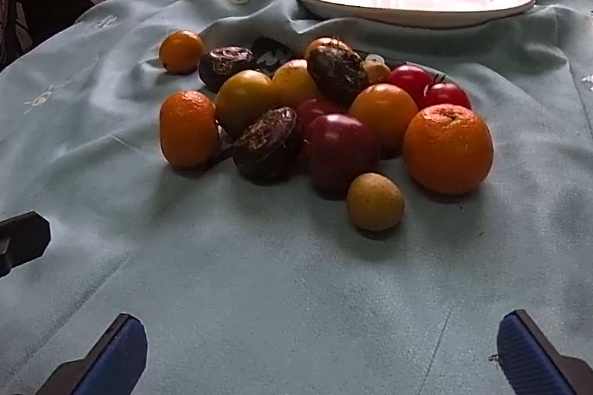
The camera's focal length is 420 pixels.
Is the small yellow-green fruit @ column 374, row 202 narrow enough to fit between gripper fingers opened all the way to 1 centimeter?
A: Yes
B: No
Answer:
B
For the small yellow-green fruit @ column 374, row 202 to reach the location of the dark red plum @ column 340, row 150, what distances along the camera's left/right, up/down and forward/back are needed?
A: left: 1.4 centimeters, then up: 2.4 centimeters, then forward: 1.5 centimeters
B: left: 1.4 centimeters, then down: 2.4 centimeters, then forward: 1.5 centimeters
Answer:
A
